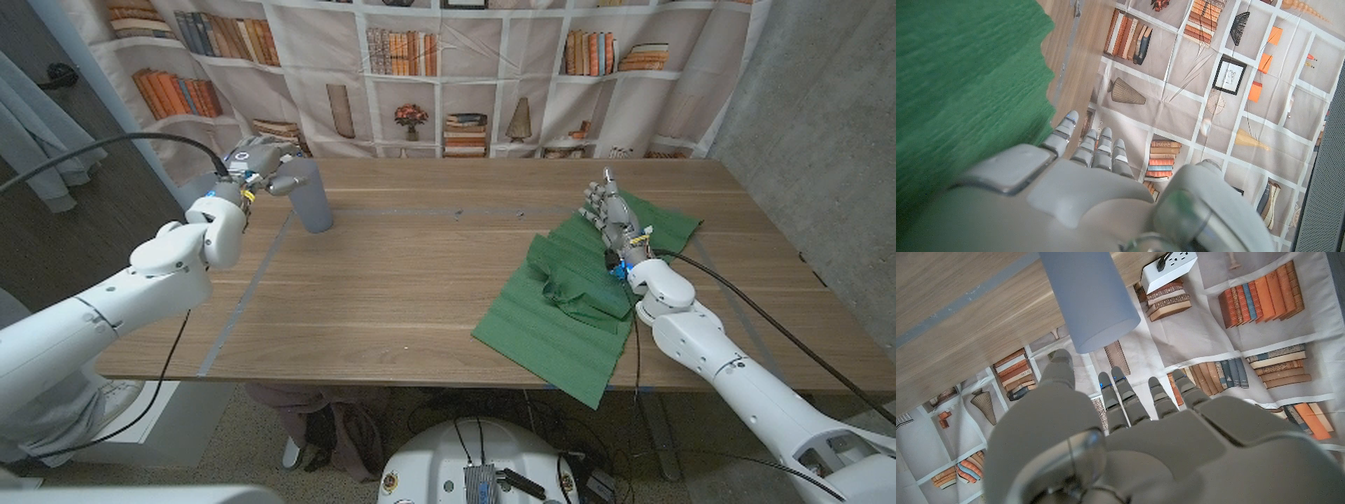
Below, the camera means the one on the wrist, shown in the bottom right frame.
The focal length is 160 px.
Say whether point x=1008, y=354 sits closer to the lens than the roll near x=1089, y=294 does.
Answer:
no
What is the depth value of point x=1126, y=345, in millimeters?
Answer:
494
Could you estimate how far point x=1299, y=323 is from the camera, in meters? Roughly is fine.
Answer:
0.41
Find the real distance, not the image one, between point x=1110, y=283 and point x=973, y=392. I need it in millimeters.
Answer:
674
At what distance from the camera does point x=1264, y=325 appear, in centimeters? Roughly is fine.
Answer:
45
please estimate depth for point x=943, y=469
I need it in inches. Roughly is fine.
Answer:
25
